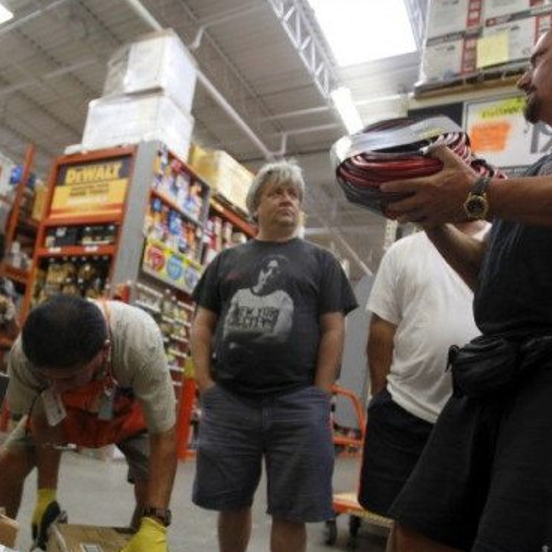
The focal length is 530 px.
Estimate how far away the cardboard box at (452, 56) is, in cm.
276.6
